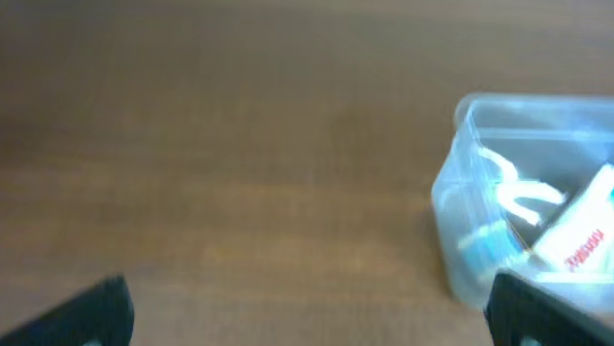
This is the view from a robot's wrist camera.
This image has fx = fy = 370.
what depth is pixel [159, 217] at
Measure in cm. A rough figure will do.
Looks like 30cm.
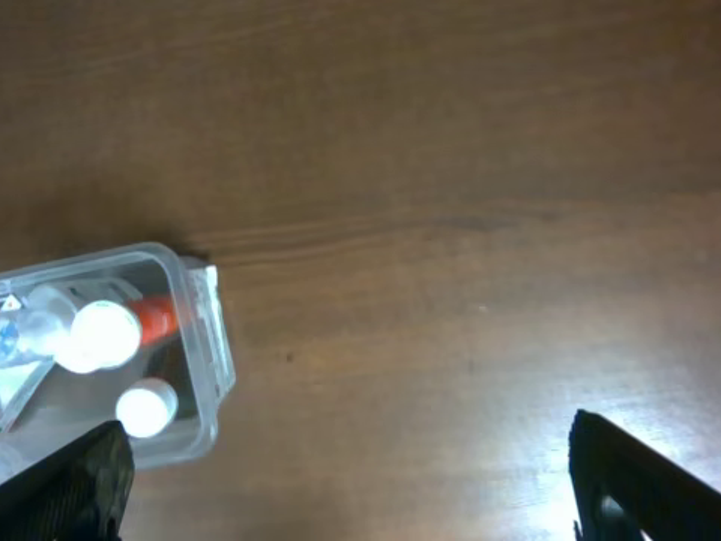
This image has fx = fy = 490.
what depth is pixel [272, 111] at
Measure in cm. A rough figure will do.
Looks like 37cm.
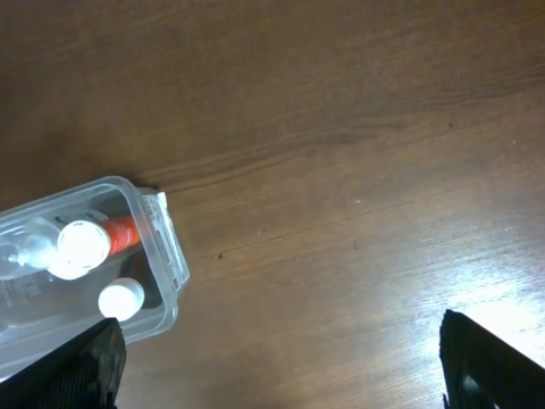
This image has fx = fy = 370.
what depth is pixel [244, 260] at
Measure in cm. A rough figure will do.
Looks like 39cm.
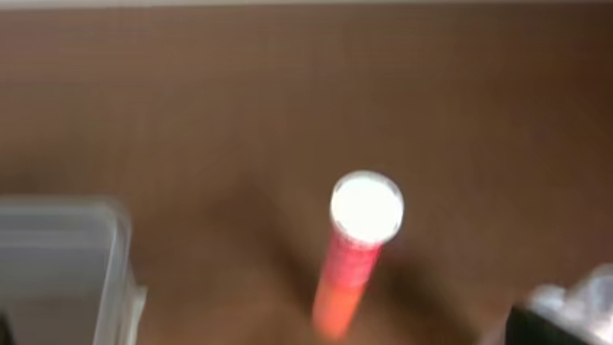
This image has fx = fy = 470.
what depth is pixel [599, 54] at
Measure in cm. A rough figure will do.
Looks like 57cm.
